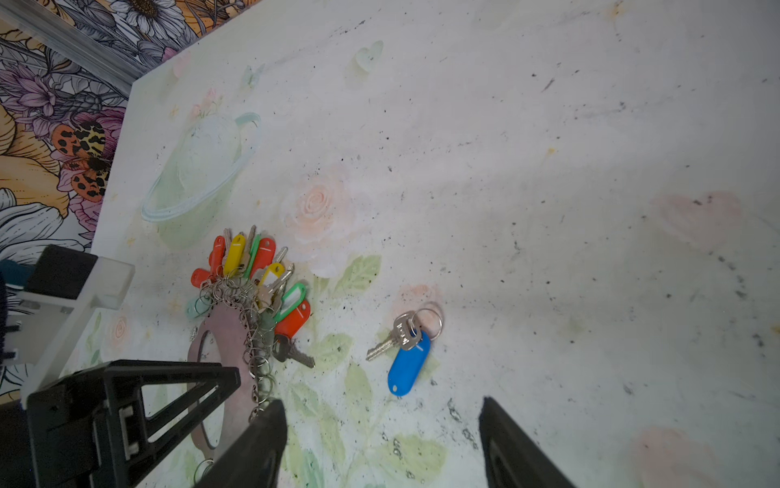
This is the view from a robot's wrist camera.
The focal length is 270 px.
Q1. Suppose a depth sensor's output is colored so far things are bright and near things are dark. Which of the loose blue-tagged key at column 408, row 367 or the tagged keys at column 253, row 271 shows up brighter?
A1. the tagged keys

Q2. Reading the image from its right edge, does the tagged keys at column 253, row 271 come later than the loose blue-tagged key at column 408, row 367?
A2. yes

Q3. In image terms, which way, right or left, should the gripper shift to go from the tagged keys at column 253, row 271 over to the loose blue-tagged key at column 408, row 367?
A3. right

